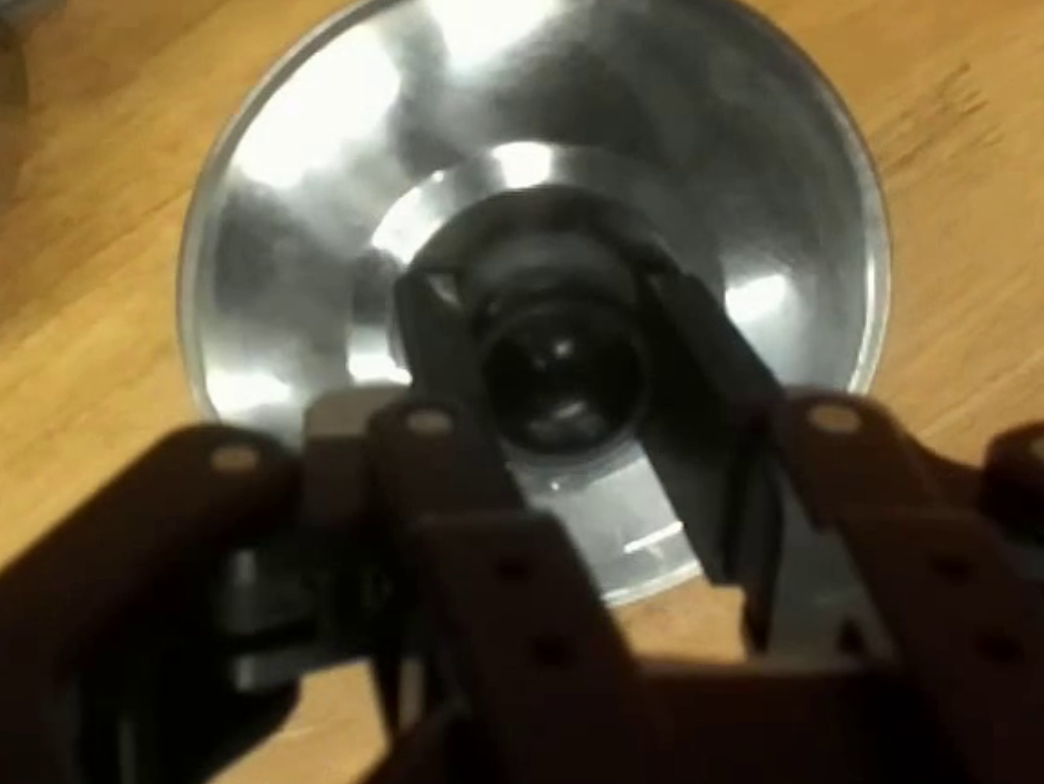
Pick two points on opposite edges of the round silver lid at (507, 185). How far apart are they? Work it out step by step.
Physical span ≈ 9.0 cm
Endpoints: (189, 215), (866, 153)
Apparent span = √((866 − 189)² + (215 − 153)²) = 680 px
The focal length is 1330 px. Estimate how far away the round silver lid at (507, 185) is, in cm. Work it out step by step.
Distance from the camera = focal length × physical span / apparent span = 1330 × 9.0 / 680 = 17.6 cm
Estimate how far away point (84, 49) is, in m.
0.305
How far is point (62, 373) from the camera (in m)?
0.327
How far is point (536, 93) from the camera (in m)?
0.171
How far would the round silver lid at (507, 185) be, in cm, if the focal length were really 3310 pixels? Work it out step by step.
Distance from the camera = focal length × physical span / apparent span = 3310 × 9.0 / 680 = 43.8 cm
